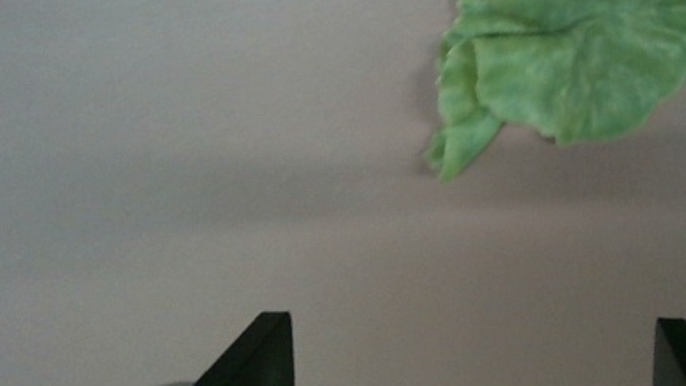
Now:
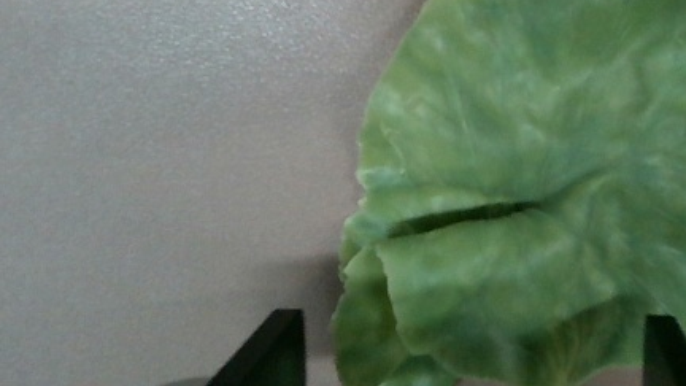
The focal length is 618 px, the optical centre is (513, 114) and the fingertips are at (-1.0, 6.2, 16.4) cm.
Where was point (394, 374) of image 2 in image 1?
[464, 119]
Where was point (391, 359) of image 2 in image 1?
[465, 109]
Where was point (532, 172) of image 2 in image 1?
[555, 13]
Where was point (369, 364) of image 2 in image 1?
[453, 110]
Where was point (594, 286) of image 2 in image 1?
[582, 83]
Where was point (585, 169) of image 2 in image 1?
[584, 15]
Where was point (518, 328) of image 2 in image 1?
[541, 93]
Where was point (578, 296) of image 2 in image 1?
[573, 86]
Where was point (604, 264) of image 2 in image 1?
[588, 72]
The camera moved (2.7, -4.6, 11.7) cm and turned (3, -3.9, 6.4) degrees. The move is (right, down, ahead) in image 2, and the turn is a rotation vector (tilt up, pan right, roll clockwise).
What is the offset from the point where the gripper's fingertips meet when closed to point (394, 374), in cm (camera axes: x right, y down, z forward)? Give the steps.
Match in image 1: (464, 119)
Lens distortion: small
Without the rotation = (464, 119) rotated by (-3, 3.9, -6.4) degrees = (509, 154)
Parallax in y = 154 - 374 = -220 px
Pixels from centre = 154 - 114 = 40 px
Depth = (focal length * move down - pixels from centre * move ahead) / parallax = (618 * (-4.6) - 40 * 11.7) / (-220) = (-2842.8 - 468) / (-220) = -3310.8 / (-220) = 15.0 cm
Right of the camera = (x - centre x) * depth / focal length = (394 - 513) * 15.0 / 618 = -2.9 cm
Down from the camera = (y - centre y) * depth / focal length = (374 - 114) * 15.0 / 618 = 6.3 cm
Offset = (right, down, depth) - fingertips = (-2.9, 6.3, 15.0) - (-1.0, 6.2, 16.4) = (-1.9, 0.1, -1.4) cm
Between the fingers? yes
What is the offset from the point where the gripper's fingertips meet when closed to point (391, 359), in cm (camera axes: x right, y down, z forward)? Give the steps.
Match in image 1: (465, 109)
Lens distortion: small
Without the rotation = (465, 109) rotated by (-3, 3.9, -6.4) degrees = (509, 144)
Parallax in y = 144 - 359 = -215 px
Pixels from centre = 144 - 114 = 30 px
Depth = (focal length * move down - pixels from centre * move ahead) / parallax = (618 * (-4.6) - 30 * 11.7) / (-215) = (-2842.8 - 351) / (-215) = -3193.8 / (-215) = 14.9 cm
Right of the camera = (x - centre x) * depth / focal length = (391 - 513) * 14.9 / 618 = -2.9 cm
Down from the camera = (y - centre y) * depth / focal length = (359 - 114) * 14.9 / 618 = 5.9 cm
Offset = (right, down, depth) - fingertips = (-2.9, 5.9, 14.9) - (-1.0, 6.2, 16.4) = (-1.9, -0.3, -1.5) cm
Between the fingers? yes
